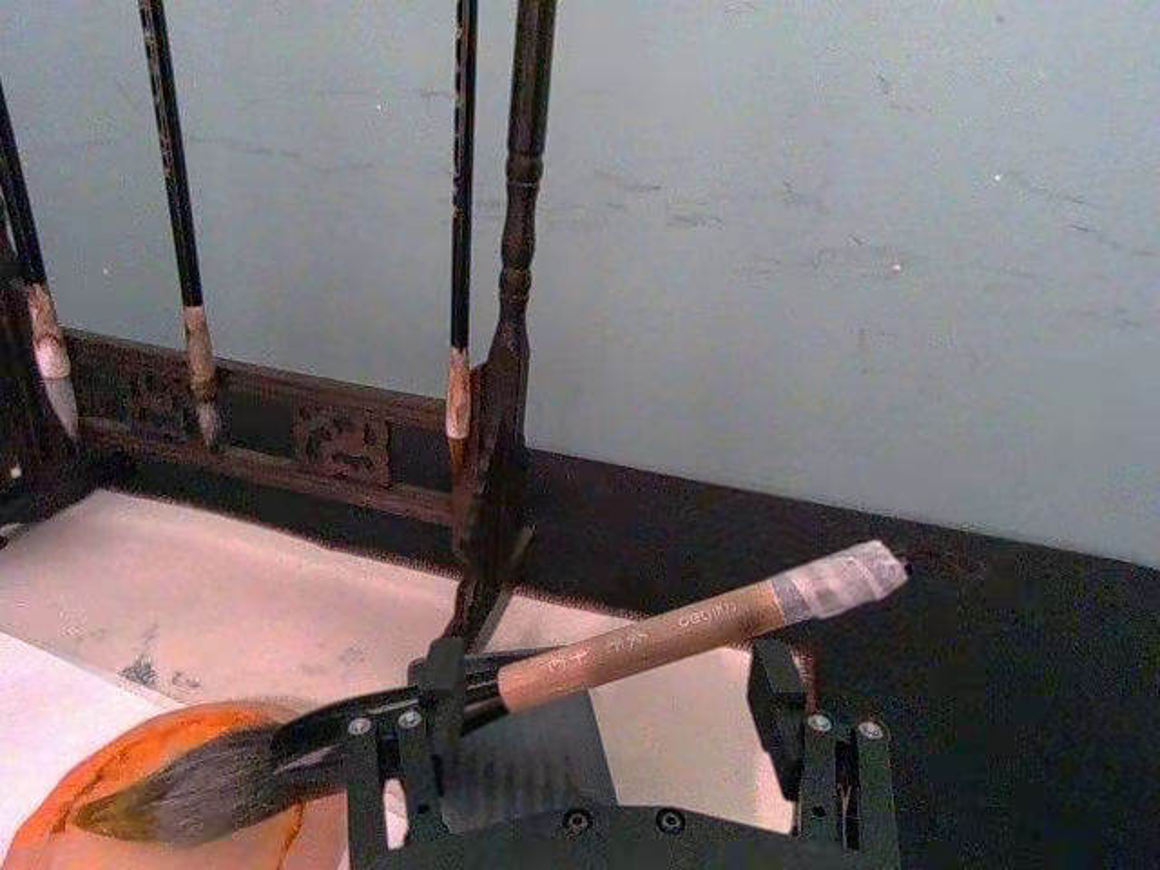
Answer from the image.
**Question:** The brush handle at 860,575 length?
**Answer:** About 11.3 centimeters

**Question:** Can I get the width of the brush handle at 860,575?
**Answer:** About 1.3 centimeters

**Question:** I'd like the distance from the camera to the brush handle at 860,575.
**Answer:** About 18.4 centimeters

